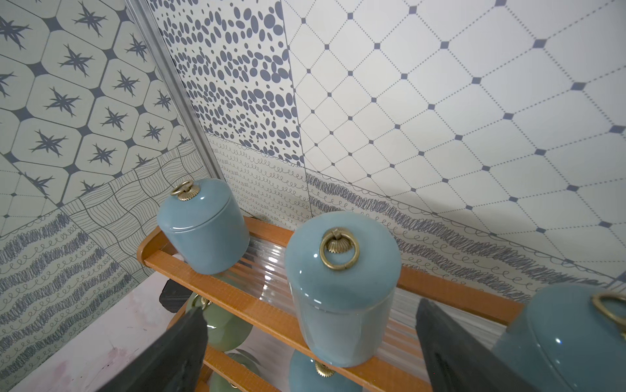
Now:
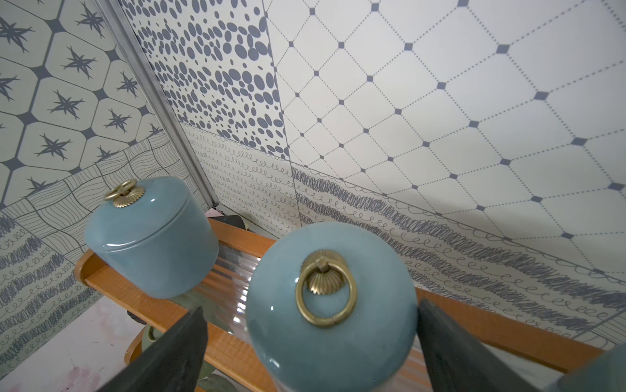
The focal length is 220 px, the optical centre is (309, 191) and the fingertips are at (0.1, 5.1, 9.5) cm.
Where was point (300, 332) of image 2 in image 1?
[323, 273]
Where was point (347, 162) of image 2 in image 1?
[355, 168]
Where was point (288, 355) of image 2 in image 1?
[315, 286]
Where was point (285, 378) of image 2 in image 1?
[314, 298]
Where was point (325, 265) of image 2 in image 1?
[338, 235]
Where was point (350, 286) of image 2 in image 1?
[355, 247]
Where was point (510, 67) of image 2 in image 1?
[483, 94]
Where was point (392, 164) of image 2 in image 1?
[394, 170]
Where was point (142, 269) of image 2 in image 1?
[196, 248]
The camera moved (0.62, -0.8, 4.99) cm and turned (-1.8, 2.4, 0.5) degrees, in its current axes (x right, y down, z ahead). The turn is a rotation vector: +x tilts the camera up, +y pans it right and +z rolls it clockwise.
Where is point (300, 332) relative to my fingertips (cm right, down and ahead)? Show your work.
In image 1: (323, 273)
Lens distortion: small
Corrected for the turn = (323, 273) rotated by (1.8, -2.4, -0.5) degrees = (314, 265)
Parallax in y = 265 - 332 = -67 px
Pixels from centre = 265 - 191 = 74 px
Depth = (focal length * move down - pixels from centre * move ahead) / parallax = (220 * (-0.8) - 74 * 4.99) / (-67) = (-176 - 369.26) / (-67) = -545.26 / (-67) = 8.1 cm
Right of the camera ~ -0.3 cm
Down from the camera ~ 4.9 cm
Offset = (right, down, depth) - fingertips = (-0.3, 4.9, 8.1) - (0.1, 5.1, 9.5) = (-0.4, -0.2, -1.4) cm
Between the fingers? yes
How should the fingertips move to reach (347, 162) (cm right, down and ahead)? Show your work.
In image 1: (355, 168)
Lens distortion: small
Corrected for the turn = (355, 168) rotated by (1.8, -2.4, -0.5) degrees = (345, 161)
Parallax in x = 345 - 347 = -2 px, too small to triangulate
Depth by eye ~ 31.1 cm
Right of the camera ~ 5.4 cm
Down from the camera ~ -3.8 cm
Offset = (right, down, depth) - fingertips = (5.4, -3.8, 31.1) - (0.1, 5.1, 9.5) = (5.3, -8.9, 21.6) cm
Between the fingers? no
